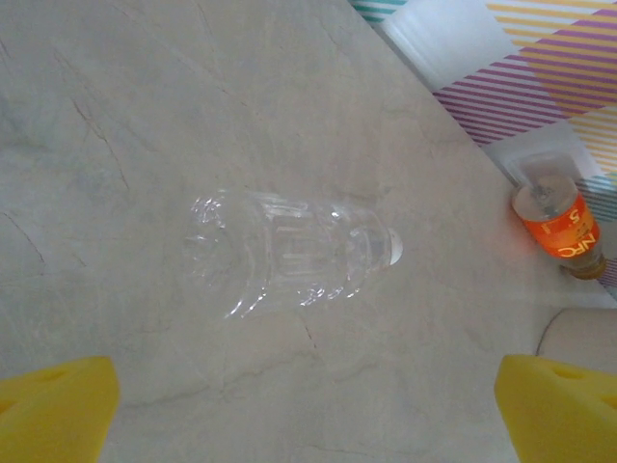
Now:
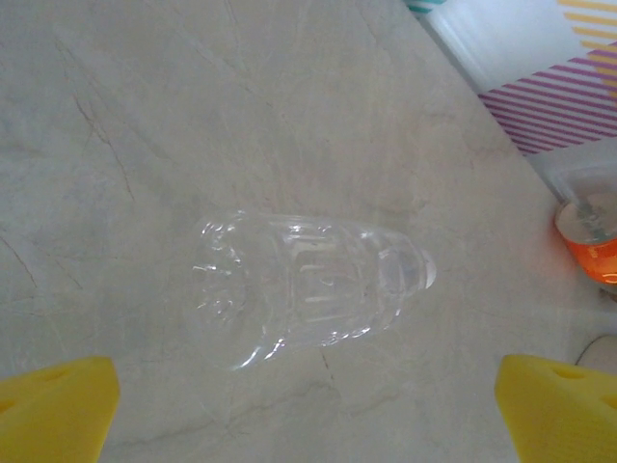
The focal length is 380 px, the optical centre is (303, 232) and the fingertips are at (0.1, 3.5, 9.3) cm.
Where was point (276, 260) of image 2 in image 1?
[258, 229]
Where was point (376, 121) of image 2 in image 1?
[341, 117]
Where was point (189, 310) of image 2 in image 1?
[182, 278]
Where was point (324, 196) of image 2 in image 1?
[298, 183]
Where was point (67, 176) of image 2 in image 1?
[69, 167]
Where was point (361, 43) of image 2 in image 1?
[323, 50]
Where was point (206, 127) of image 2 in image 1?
[190, 124]
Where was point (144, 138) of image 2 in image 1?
[135, 134]
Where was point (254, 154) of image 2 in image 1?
[233, 147]
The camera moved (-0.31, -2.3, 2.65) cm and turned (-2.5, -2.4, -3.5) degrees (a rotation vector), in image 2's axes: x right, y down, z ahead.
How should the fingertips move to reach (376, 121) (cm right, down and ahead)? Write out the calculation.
Same point in image 1: (341, 117)
Lens distortion: small
With the camera's turn undone = (341, 117) rotated by (2.5, 2.4, 3.5) degrees = (365, 101)
Parallax in y = 101 - 121 = -20 px
Pixels from centre = 101 - 232 = -131 px
Depth = (focal length * move down - pixels from centre * move ahead) / parallax = (380 * (-2.3) - (-131) * 2.65) / (-20) = (-874 - (-347.15)) / (-20) = -526.85 / (-20) = 26.3 cm
Right of the camera = (x - centre x) * depth / focal length = (376 - 303) * 26.3 / 380 = 5.1 cm
Down from the camera = (y - centre y) * depth / focal length = (121 - 232) * 26.3 / 380 = -7.7 cm
Offset = (right, down, depth) - fingertips = (5.1, -7.7, 26.3) - (0.1, 3.5, 9.3) = (5.0, -11.2, 17.0) cm
If I closed now, would that point be between the fingertips? no
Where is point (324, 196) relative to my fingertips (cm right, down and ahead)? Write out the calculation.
Same point in image 1: (298, 183)
Lens distortion: small
With the camera's turn undone = (298, 183) rotated by (2.5, 2.4, 3.5) degrees = (317, 166)
Parallax in y = 166 - 196 = -30 px
Pixels from centre = 166 - 232 = -66 px
Depth = (focal length * move down - pixels from centre * move ahead) / parallax = (380 * (-2.3) - (-66) * 2.65) / (-30) = (-874 - (-174.9)) / (-30) = -699.1 / (-30) = 23.3 cm
Right of the camera = (x - centre x) * depth / focal length = (324 - 303) * 23.3 / 380 = 1.3 cm
Down from the camera = (y - centre y) * depth / focal length = (196 - 232) * 23.3 / 380 = -2.2 cm
Offset = (right, down, depth) - fingertips = (1.3, -2.2, 23.3) - (0.1, 3.5, 9.3) = (1.2, -5.7, 14.0) cm
If I closed now, would that point be between the fingertips? no
